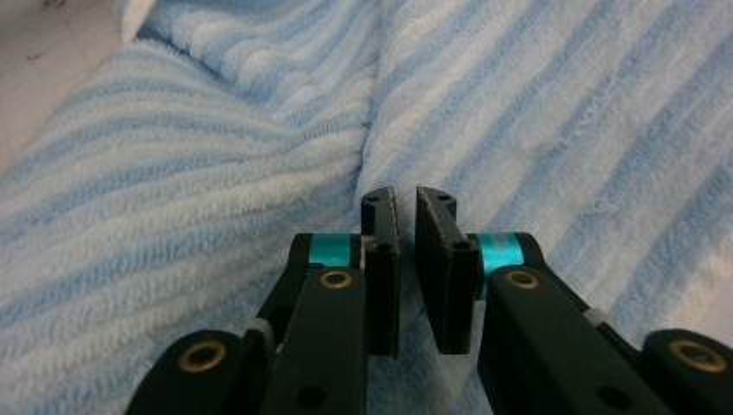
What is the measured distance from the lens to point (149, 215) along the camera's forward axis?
98 mm

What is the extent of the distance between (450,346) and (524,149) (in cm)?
6.3

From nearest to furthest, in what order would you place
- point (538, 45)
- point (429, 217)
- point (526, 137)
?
point (429, 217), point (526, 137), point (538, 45)

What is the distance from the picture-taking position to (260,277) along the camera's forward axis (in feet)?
0.331

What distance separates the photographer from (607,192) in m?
0.124

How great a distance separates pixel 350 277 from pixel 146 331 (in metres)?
0.058

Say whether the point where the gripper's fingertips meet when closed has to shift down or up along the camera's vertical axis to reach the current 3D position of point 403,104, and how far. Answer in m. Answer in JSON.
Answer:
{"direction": "up", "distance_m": 0.039}

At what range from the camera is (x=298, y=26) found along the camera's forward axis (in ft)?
0.540

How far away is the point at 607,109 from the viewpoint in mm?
120

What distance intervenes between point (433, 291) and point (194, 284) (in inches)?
2.35

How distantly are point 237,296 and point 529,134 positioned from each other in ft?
0.314

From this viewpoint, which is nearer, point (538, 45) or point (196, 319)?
point (196, 319)

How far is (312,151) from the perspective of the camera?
0.112 meters

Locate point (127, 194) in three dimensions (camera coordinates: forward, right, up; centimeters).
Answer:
(10.1, -6.5, 0.3)

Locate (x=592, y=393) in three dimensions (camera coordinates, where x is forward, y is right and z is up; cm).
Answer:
(4.6, 2.8, -2.3)

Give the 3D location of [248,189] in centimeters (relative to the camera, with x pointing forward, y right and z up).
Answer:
(10.2, -3.2, 0.5)

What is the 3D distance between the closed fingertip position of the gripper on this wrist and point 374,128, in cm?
3.1

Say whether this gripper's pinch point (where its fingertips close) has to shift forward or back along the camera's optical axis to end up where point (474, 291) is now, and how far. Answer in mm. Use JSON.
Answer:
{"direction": "back", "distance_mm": 36}

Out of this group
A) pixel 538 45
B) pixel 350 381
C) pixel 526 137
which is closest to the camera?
pixel 350 381

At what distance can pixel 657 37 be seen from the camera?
5.46 inches

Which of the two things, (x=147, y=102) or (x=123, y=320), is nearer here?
(x=123, y=320)

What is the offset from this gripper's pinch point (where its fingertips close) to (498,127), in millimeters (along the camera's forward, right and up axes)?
(3, 32, 31)

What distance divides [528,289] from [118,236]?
9.6cm

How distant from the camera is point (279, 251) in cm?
10.4

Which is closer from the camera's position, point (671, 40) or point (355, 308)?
point (355, 308)

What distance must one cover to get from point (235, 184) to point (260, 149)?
0.053ft

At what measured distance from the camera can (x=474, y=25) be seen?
0.145m
